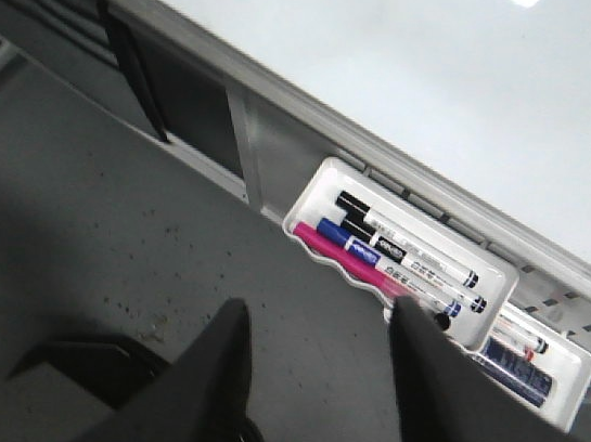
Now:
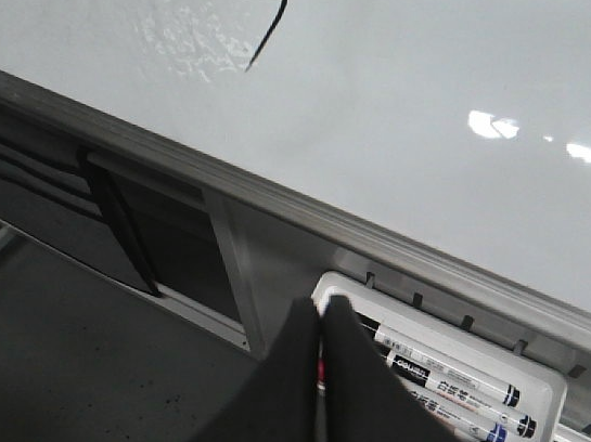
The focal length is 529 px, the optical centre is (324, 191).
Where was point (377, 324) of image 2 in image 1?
[368, 208]
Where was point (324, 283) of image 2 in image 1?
[326, 165]
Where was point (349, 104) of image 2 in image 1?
[376, 23]
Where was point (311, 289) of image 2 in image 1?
[314, 170]
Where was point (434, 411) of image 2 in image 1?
[405, 284]
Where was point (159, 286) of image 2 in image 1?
[168, 134]
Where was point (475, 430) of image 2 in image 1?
[436, 303]
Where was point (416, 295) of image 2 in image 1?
[407, 189]
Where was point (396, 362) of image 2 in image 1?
[379, 241]
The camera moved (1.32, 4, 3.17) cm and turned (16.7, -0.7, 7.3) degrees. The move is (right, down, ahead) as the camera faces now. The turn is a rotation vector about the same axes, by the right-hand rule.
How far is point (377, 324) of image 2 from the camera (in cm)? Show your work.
Same point in image 1: (368, 208)
Lens distortion: small
Without the rotation = (368, 208) rotated by (-16.7, 0.7, -7.3) degrees = (389, 361)
Shift in y = 361 - 324 = 37 px
Pixels from centre = 361 - 191 = 170 px
Depth = (focal length * move down - pixels from centre * move ahead) / shift = (529 * 4 - 170 * 3.17) / 37 = (2116 - 538.9) / 37 = 1577.1 / 37 = 42.6 cm
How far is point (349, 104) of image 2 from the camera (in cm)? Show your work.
Same point in image 1: (376, 23)
Lens distortion: small
Without the rotation = (376, 23) rotated by (-16.7, 0.7, -7.3) degrees = (369, 177)
Shift in y = 177 - 104 = 73 px
Pixels from centre = 177 - 191 = -14 px
Depth = (focal length * move down - pixels from centre * move ahead) / shift = (529 * 4 - (-14) * 3.17) / 73 = (2116 - (-44.38)) / 73 = 2160.38 / 73 = 29.6 cm
